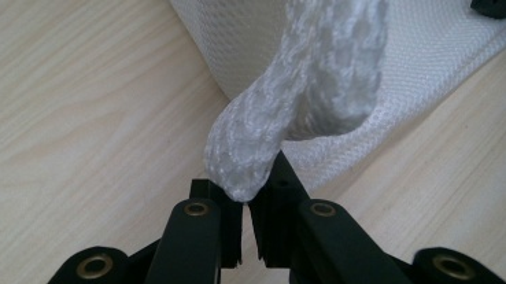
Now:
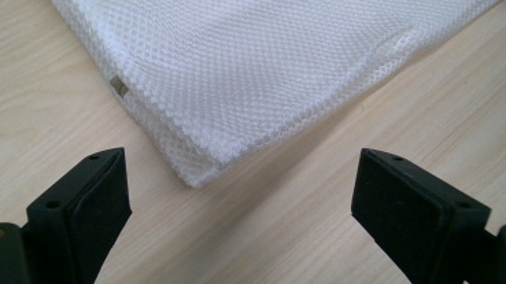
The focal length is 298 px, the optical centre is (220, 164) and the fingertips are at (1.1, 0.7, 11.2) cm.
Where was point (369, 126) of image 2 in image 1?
[362, 190]
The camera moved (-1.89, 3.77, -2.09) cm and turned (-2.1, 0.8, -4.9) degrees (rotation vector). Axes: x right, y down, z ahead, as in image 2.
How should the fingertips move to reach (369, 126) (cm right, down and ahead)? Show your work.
In image 1: (362, 190)
Lens distortion: small
Corrected for the turn = (362, 190) rotated by (2.1, -0.8, 4.9) degrees = (354, 191)
Shift in y = 191 − 126 = 65 px
Pixels from centre = 191 − 164 = 27 px
Depth = (focal length × move down − pixels from centre × move ahead) / shift = (298 × 3.77 − 27 × (-2.09)) / 65 = (1123.46 − (-56.43)) / 65 = 1179.89 / 65 = 18.2 cm
Right of the camera = (x − centre x) × depth / focal length = (369 − 220) × 18.2 / 298 = 9.1 cm
Down from the camera = (y − centre y) × depth / focal length = (126 − 164) × 18.2 / 298 = -2.3 cm
From the fingertips = (right, down, depth) − fingertips = (9.1, -2.3, 18.2) − (1.1, 0.7, 11.2) = (8.0, -3.0, 7.0) cm
Between the fingers? no
